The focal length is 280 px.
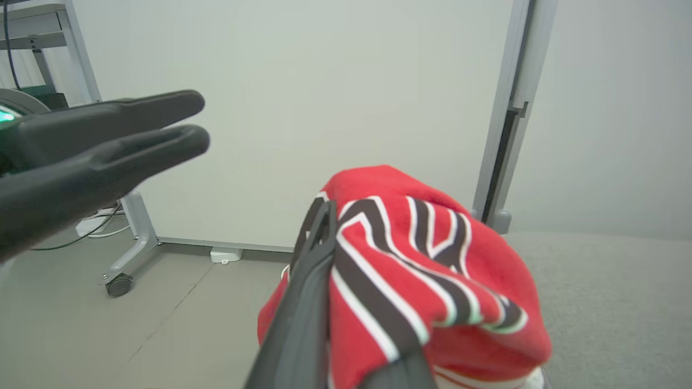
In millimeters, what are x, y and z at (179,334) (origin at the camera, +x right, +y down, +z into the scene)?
(-404, 340, 643)

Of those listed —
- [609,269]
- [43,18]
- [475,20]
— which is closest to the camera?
[609,269]

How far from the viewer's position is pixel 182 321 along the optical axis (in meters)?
0.677

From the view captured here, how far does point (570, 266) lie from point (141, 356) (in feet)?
2.718

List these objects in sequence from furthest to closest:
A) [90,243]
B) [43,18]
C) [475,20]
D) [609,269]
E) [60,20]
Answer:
[90,243] → [43,18] → [60,20] → [475,20] → [609,269]

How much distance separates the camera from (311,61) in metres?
0.585

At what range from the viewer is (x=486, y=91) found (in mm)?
567

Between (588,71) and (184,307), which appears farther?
(184,307)

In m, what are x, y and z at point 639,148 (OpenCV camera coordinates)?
(0.635, -0.100, 0.568)

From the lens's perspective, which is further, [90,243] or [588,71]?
[90,243]

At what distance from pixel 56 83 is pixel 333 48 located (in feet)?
6.739

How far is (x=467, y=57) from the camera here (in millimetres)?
544

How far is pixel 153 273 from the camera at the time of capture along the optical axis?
2.735 feet

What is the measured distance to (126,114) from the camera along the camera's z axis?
10.6 centimetres

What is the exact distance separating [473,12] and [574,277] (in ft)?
1.587

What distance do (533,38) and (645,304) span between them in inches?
19.24

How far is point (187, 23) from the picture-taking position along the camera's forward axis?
580 millimetres

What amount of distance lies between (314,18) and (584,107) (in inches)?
22.97

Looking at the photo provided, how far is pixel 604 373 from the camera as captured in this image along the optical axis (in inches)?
8.41

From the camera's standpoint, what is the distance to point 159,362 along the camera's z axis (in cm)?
58.0

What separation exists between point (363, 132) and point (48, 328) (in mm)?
940

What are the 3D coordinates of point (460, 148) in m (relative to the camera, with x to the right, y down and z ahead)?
(0.261, -0.105, 0.628)

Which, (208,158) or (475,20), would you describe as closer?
(475,20)
